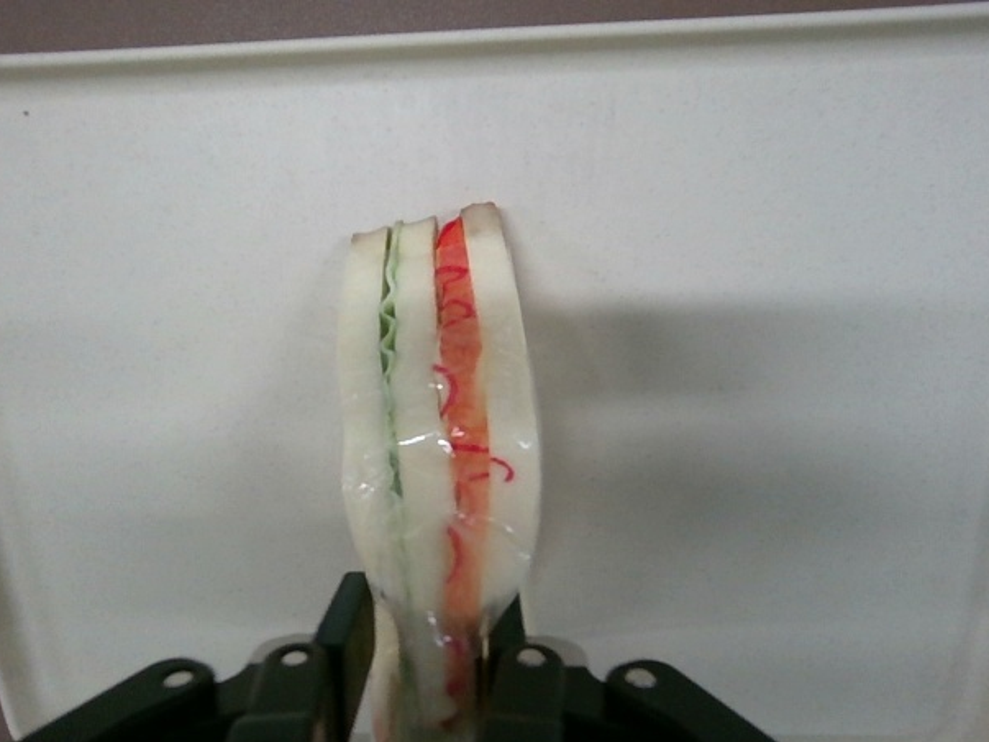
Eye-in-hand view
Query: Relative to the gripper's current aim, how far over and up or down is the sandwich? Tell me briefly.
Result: Adjust 0.003 m to the right and 0.040 m up.
